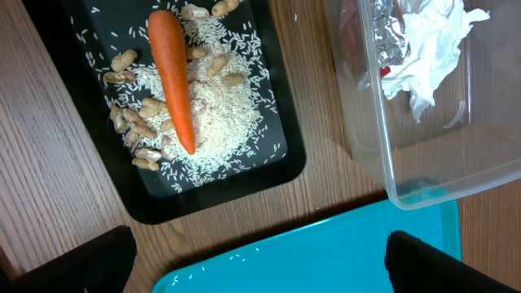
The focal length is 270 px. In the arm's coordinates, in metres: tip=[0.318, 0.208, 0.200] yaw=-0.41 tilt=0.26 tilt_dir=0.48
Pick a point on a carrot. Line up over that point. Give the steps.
Carrot: at (165, 31)
Where the gripper would land: (230, 131)
Error right in the image ≈ -0.056 m
Error up in the image ≈ 0.096 m
Image right, in the arm's axes = (cos(yaw), sin(yaw)) = (cos(-0.41), sin(-0.41)) = (0.917, -0.399)
Image up, in the arm's axes = (-sin(yaw), cos(yaw)) = (0.399, 0.917)
Move = error right · image right + error up · image up = -0.056 · (0.917, -0.399) + 0.096 · (0.399, 0.917) = (-0.013, 0.110) m
New position = tip + move = (0.318, 0.208) + (-0.013, 0.110) = (0.305, 0.318) m
Distance to move = √((-0.013)² + 0.110²) = 0.111 m
Already lined up (within 0.02 m)? 0.111 ≥ 0.02, so no
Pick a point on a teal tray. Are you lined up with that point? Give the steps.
Teal tray: at (322, 257)
Where the gripper would land: (230, 131)
Error right in the image ≈ 0.121 m
Error up in the image ≈ -0.174 m
Image right, in the arm's axes = (cos(yaw), sin(yaw)) = (cos(-0.41), sin(-0.41)) = (0.917, -0.399)
Image up, in the arm's axes = (-sin(yaw), cos(yaw)) = (0.399, 0.917)
Move = error right · image right + error up · image up = 0.121 · (0.917, -0.399) + (-0.174) · (0.399, 0.917) = (0.042, -0.208) m
New position = tip + move = (0.318, 0.208) + (0.042, -0.208) = (0.360, 0.000) m
Distance to move = √(0.042² + (-0.208)²) = 0.212 m
Lined up (within 0.02 m)? 0.212 ≥ 0.02, so no
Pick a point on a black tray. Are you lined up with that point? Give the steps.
Black tray: at (155, 206)
Where the gripper would land: (230, 131)
Error right in the image ≈ -0.084 m
Error up in the image ≈ -0.081 m
Image right, in the arm's axes = (cos(yaw), sin(yaw)) = (cos(-0.41), sin(-0.41)) = (0.917, -0.399)
Image up, in the arm's axes = (-sin(yaw), cos(yaw)) = (0.399, 0.917)
Move = error right · image right + error up · image up = -0.084 · (0.917, -0.399) + (-0.081) · (0.399, 0.917) = (-0.109, -0.041) m
New position = tip + move = (0.318, 0.208) + (-0.109, -0.041) = (0.209, 0.167) m
Distance to move = √((-0.109)² + (-0.041)²) = 0.116 m
Lined up (within 0.02 m)? 0.116 ≥ 0.02, so no
